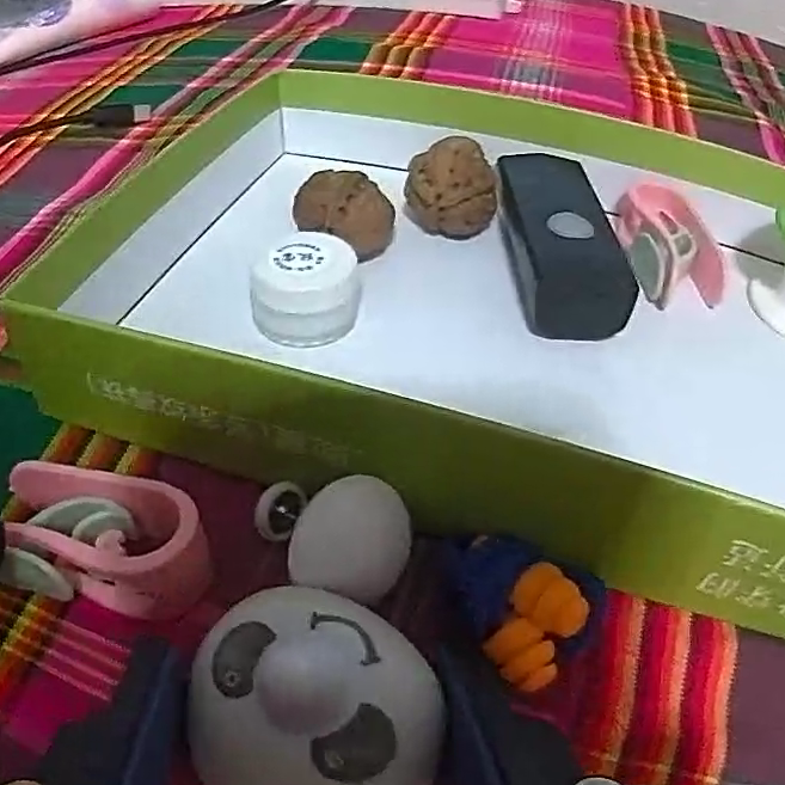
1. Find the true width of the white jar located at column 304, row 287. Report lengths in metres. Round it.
Approx. 0.03 metres.
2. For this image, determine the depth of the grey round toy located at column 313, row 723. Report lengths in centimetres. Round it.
Approx. 10 centimetres.
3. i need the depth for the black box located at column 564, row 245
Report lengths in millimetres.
Approx. 169 millimetres.
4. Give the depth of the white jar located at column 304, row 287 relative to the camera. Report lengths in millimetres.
Approx. 167 millimetres.
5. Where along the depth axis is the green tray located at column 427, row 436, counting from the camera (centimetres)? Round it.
Approx. 12 centimetres.
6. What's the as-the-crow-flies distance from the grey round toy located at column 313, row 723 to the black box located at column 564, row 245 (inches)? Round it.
Approx. 5 inches.
